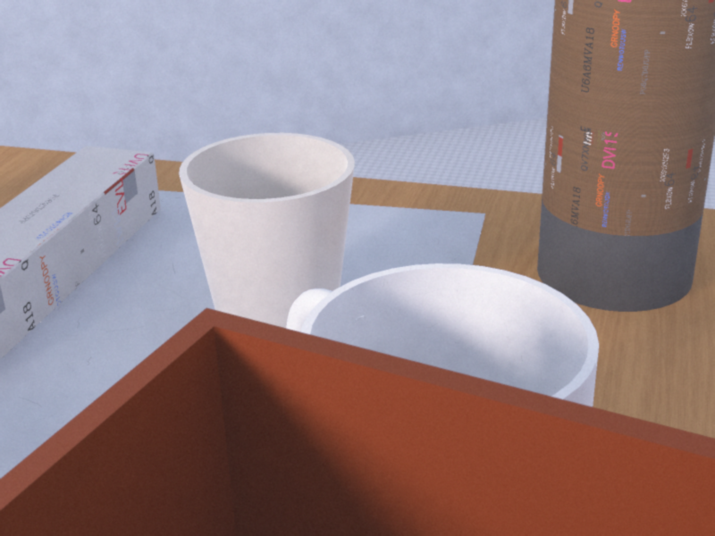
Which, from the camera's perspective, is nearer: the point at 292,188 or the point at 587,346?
the point at 587,346

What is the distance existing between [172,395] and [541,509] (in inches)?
3.56

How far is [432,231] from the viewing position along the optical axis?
571 millimetres

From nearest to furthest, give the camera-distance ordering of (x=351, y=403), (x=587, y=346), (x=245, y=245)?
(x=351, y=403), (x=587, y=346), (x=245, y=245)

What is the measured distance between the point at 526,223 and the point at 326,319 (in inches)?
10.41

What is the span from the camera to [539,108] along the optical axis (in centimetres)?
317.3

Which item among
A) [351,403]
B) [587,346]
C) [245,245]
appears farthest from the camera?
[245,245]

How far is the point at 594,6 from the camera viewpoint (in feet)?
1.431

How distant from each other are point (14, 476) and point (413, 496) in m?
0.095

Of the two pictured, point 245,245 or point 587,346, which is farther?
point 245,245

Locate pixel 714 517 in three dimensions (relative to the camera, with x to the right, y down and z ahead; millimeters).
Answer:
(75, 52, 220)

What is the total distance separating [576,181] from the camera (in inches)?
18.72

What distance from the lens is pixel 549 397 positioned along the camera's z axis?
9.18 inches

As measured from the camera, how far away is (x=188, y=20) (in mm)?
2765

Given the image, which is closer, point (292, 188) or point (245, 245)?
point (245, 245)

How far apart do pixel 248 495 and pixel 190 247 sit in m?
0.292

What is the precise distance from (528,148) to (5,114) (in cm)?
142.4

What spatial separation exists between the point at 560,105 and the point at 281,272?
0.147 meters

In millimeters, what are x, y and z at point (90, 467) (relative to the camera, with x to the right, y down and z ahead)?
(-58, 43, 229)

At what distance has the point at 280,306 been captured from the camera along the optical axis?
1.460 ft

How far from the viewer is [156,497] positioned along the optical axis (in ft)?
0.837

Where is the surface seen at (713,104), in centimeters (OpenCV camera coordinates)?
(15.6, -7.1, 46.0)

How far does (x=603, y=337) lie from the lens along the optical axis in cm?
47.6
